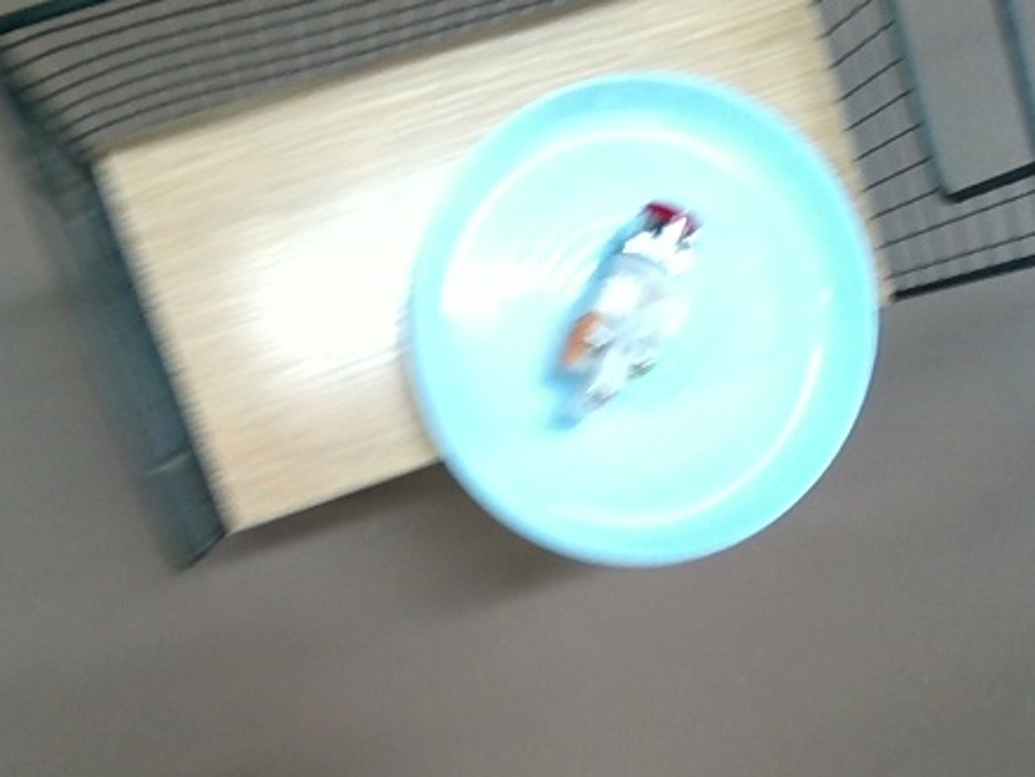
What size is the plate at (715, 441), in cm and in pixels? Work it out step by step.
Actual size ≈ 18.8 cm
Opposite edges: (642, 76), (642, 565)
Size in pixels = 565 - 76 = 489 px
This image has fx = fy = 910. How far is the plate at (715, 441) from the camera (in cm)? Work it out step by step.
Depth = focal length × actual size / size in pixels = 910 × 18.8 / 489 = 35.0 cm
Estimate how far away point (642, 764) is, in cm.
55.7
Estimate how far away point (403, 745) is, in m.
0.54
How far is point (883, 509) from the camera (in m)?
0.56
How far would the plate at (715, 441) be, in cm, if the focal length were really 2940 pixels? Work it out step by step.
Depth = focal length × actual size / size in pixels = 2940 × 18.8 / 489 = 113.0 cm
